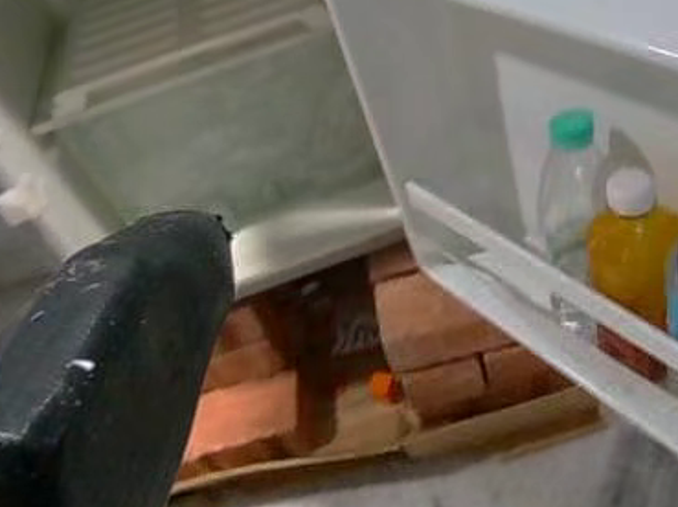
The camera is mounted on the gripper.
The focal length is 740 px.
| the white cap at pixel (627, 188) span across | 3.0 centimeters |
